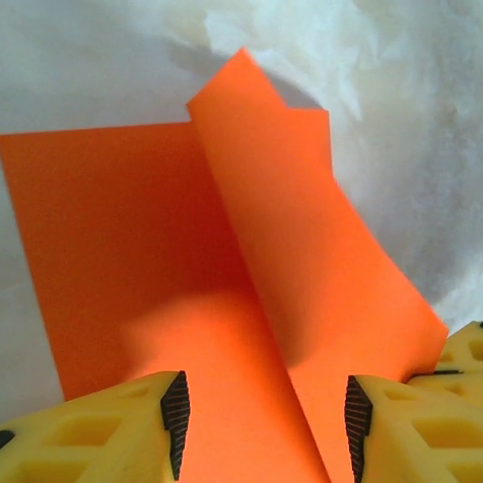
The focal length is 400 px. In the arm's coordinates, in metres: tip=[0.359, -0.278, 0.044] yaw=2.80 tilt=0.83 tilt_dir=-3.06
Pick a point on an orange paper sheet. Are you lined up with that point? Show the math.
Orange paper sheet: at (202, 248)
Where the gripper would land if it went straight down: (199, 357)
Error right in the picture ≈ 0.002 m
Error up in the picture ≈ 0.031 m
Picture right, in the arm's axes = (cos(yaw), sin(yaw)) = (cos(2.80), sin(2.80)) = (-0.942, 0.335)
Picture up, in the arm's axes = (-sin(yaw), cos(yaw)) = (-0.335, -0.942)
Move = error right × picture right + error up × picture up = 0.002 × (-0.942, 0.335) + 0.031 × (-0.335, -0.942) = (-0.012, -0.029) m
Target = tip + move = (0.359, -0.278) + (-0.012, -0.029) = (0.347, -0.307) m
Distance to move = √((-0.012)² + (-0.029)²) = 0.031 m
Lined up (within 0.02 m)? 0.031 ≥ 0.02, so no
